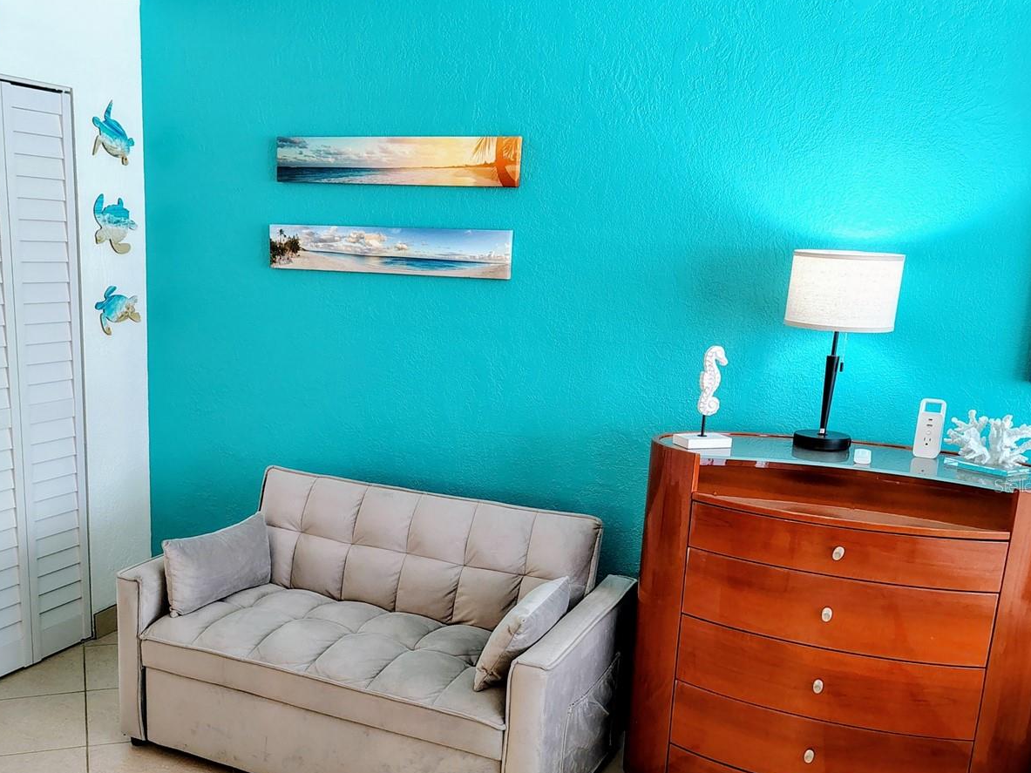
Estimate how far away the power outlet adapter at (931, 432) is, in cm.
256.3
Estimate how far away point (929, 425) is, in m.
2.541
